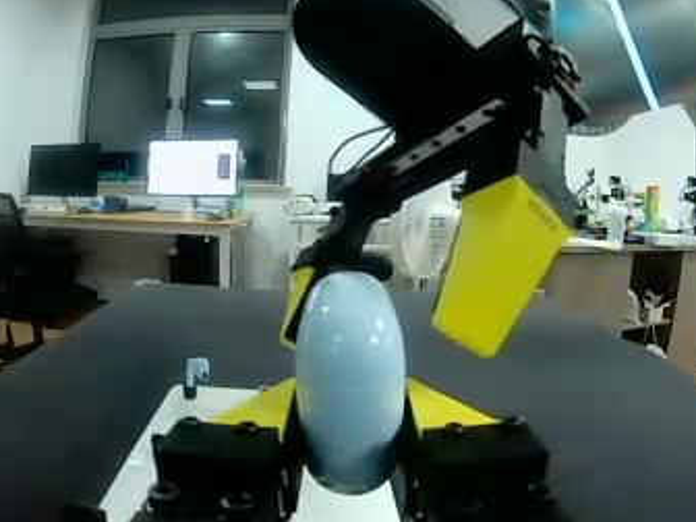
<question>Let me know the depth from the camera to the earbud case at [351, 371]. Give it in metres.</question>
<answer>Roughly 0.092 metres from the viewpoint.</answer>
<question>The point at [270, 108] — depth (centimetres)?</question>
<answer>That's 265.7 centimetres.</answer>
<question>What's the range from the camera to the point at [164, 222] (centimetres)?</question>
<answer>177.1 centimetres or so.</answer>
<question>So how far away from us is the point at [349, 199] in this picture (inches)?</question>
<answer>8.2 inches or so.</answer>
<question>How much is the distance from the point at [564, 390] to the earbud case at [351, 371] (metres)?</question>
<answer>They're about 0.332 metres apart.</answer>
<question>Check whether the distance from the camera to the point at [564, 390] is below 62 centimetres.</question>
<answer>Yes</answer>
